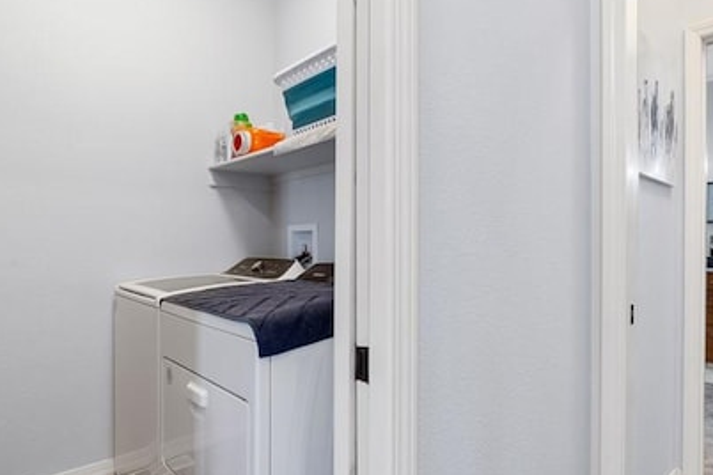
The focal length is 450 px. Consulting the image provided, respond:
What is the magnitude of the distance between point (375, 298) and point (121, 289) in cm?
168

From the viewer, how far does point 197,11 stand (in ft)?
7.96

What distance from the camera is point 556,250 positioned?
3.60ft

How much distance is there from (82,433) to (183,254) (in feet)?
2.90

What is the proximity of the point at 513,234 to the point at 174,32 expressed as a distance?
2.12 m

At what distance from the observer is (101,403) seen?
7.16ft

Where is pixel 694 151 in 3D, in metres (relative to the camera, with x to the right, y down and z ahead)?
(1.54, -0.39, 1.90)

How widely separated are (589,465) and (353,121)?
46.2 inches

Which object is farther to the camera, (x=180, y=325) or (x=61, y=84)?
(x=61, y=84)

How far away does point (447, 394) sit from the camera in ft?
2.74

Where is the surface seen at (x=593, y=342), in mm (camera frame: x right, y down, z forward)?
(681, 302, 1225)

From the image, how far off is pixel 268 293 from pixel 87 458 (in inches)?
55.7

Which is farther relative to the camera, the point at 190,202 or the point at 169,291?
the point at 190,202

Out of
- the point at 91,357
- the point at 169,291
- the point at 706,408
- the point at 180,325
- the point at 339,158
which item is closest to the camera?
the point at 339,158

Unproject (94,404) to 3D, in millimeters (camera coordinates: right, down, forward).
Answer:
(-1149, 750, 2166)

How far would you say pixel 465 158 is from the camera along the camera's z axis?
2.84ft

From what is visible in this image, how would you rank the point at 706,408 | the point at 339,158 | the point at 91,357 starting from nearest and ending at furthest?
the point at 339,158, the point at 91,357, the point at 706,408

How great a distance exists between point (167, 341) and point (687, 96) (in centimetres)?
235

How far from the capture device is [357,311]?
2.53 ft

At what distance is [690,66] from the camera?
190cm

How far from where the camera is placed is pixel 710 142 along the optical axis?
4.22 m

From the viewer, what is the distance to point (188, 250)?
2.41 metres

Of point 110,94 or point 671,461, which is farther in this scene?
point 110,94
